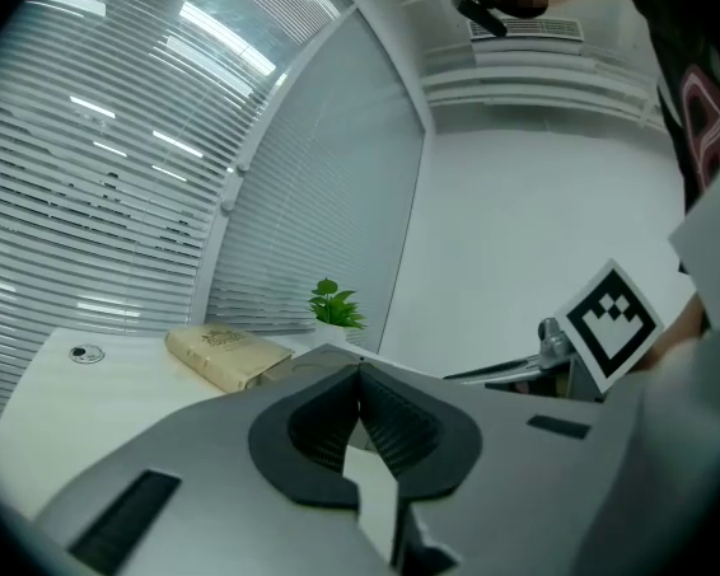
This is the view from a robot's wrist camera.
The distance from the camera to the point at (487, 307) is 1.106 m.
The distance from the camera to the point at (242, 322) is 0.503 m.
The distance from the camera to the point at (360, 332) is 1.078 m.
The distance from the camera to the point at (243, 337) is 0.383 m.
